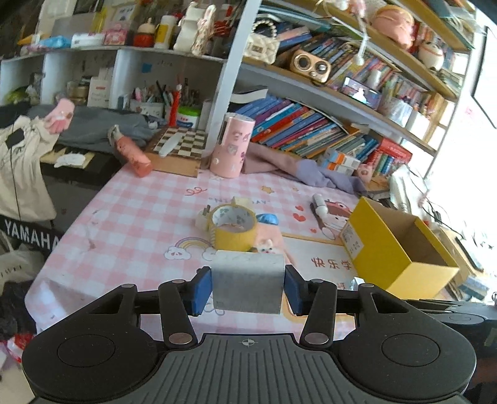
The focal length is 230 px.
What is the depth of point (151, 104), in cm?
73.3
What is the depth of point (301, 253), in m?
0.436
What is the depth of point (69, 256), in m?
0.259
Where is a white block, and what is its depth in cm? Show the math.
Position in the image: (248, 284)
Edges: (244, 312), (248, 252)
Apparent size = sqrt((248 - 244)^2 + (312 - 252)^2) = 60 px
Actual size ≈ 3.8 cm
Depth = focal length * actual size / apparent size = 230 * 3.8 / 60 = 14.6 cm
